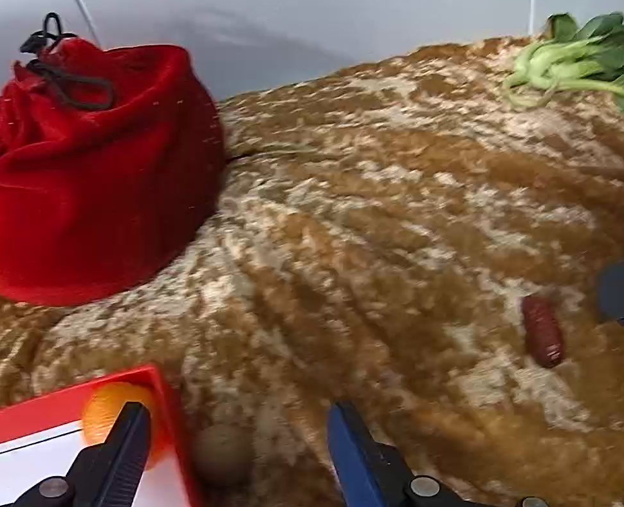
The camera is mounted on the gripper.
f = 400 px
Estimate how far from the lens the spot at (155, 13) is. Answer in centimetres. Approximately 22.9 cm.
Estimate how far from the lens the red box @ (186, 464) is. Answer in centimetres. 11.4 cm from the camera.
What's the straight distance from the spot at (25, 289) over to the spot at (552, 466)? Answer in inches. 9.7 in
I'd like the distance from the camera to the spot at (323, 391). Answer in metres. About 0.140 m.
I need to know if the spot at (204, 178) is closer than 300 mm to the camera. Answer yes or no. yes
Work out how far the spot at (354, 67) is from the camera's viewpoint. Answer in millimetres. Estimated at 304 mm.
